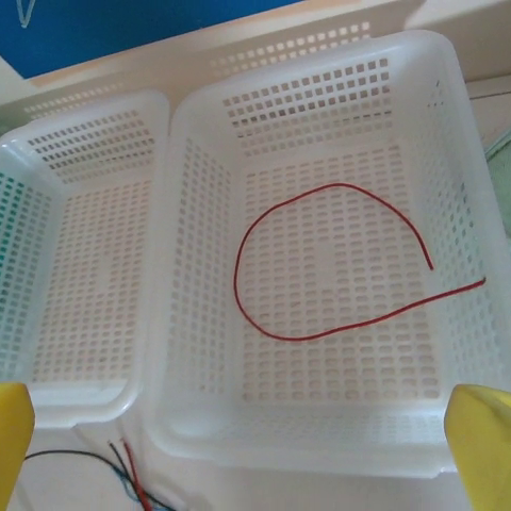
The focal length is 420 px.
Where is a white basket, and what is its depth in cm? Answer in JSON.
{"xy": [371, 114], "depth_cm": 42.8}
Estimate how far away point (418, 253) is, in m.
0.386
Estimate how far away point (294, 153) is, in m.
0.472
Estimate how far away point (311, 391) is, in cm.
37.4
